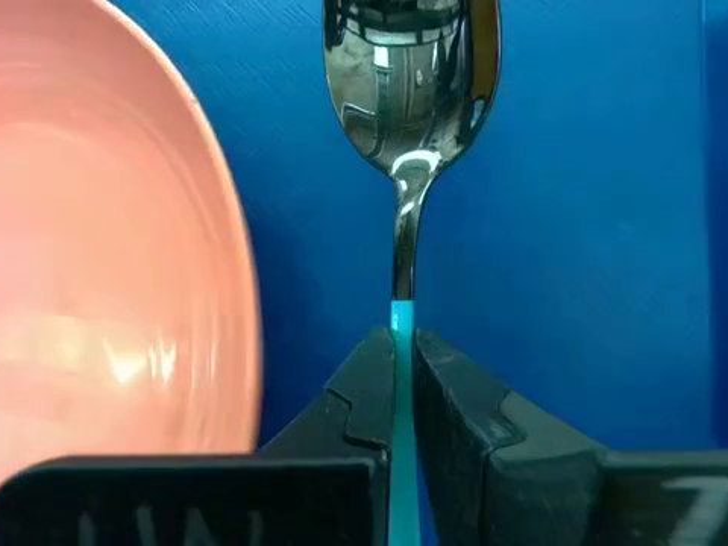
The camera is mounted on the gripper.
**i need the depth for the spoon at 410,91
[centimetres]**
About 11.0 centimetres.

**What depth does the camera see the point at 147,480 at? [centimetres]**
About 3.4 centimetres.

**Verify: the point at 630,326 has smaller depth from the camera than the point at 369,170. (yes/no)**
Yes

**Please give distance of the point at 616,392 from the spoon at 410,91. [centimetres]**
Estimated: 9.3 centimetres.

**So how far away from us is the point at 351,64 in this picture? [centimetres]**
Roughly 11.1 centimetres.

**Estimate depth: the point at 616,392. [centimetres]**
12.9 centimetres.

